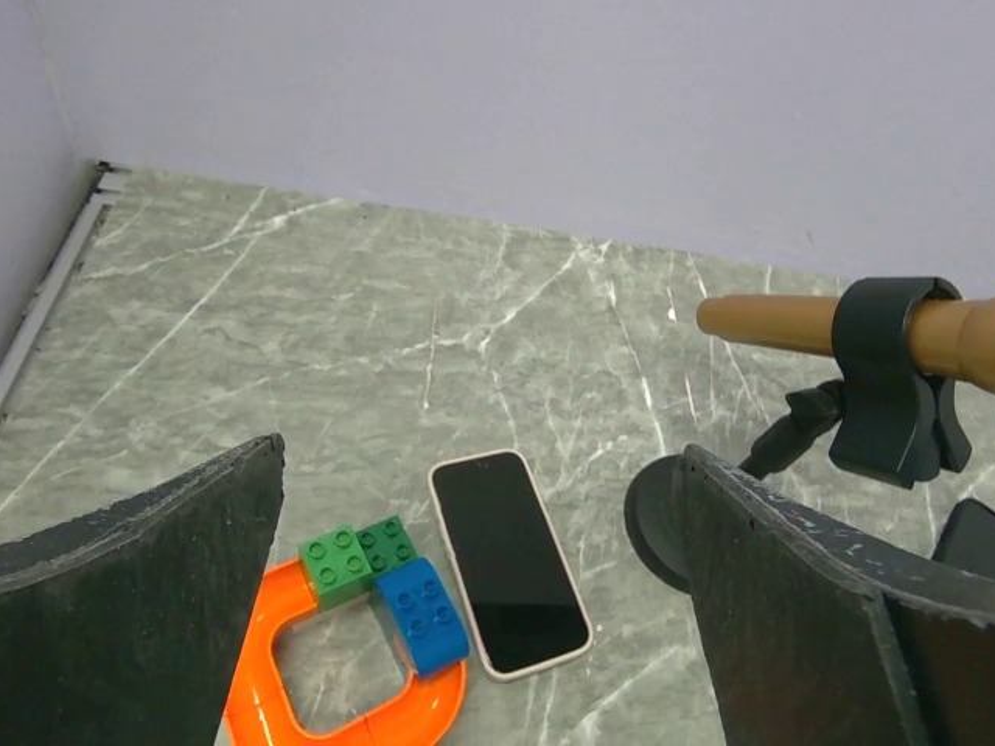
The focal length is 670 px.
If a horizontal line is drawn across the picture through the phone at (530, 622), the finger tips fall above it.
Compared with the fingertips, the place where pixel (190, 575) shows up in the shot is lower.
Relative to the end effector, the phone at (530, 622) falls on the right.
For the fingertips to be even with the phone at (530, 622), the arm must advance 6.8 centimetres.
